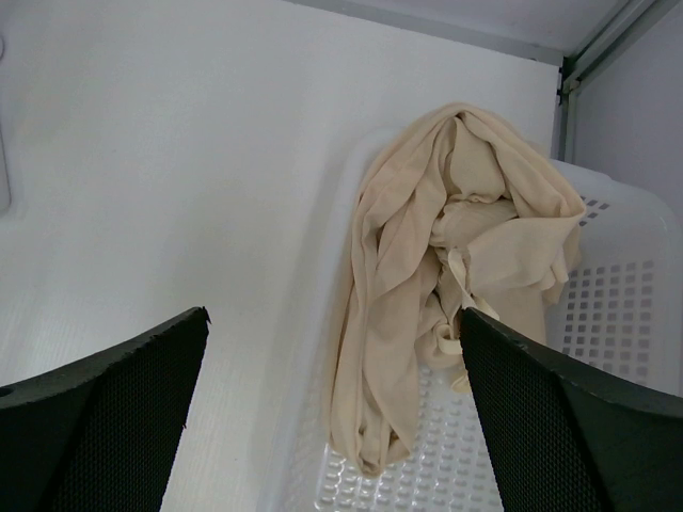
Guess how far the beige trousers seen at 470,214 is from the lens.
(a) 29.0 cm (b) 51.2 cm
a
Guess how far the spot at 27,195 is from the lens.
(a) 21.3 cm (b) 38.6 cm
b
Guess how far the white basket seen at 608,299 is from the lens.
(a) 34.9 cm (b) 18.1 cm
a
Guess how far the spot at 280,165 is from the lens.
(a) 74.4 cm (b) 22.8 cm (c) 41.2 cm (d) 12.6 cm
c
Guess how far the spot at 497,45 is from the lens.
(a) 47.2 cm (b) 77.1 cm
a
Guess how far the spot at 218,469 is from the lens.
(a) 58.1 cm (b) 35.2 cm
b
